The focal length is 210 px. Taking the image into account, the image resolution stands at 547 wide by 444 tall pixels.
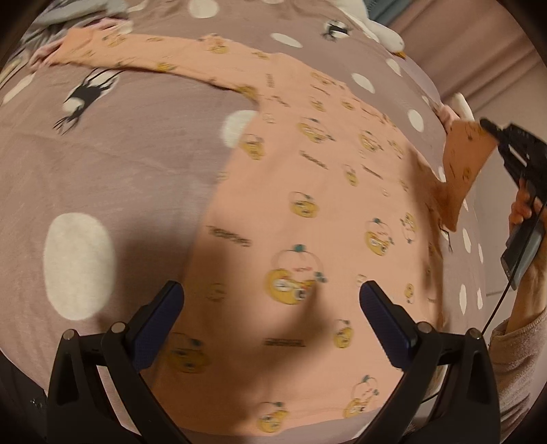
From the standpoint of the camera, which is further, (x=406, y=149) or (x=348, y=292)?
(x=406, y=149)

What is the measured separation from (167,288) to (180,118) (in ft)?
0.46

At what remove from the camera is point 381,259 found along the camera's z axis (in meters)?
0.19

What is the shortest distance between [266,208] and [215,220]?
0.04 metres

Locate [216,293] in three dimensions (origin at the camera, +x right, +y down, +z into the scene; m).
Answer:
(-0.035, 0.043, 0.120)

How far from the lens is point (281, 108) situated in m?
0.20

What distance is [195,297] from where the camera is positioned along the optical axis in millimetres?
114

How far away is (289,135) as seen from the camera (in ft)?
0.64

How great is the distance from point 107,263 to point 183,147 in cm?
10.2

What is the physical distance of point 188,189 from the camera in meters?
0.14

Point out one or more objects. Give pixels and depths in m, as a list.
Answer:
- dotted bedspread (113, 164): 0.117 m

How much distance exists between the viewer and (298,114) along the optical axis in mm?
207

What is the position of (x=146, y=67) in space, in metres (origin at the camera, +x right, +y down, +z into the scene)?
(-0.139, -0.170, 0.148)

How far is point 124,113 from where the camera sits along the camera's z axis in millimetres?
131

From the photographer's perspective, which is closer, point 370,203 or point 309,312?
point 309,312

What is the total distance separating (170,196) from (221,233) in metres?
0.04

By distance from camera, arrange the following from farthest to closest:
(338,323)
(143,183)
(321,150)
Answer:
(321,150)
(338,323)
(143,183)

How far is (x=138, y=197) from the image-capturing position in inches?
4.71
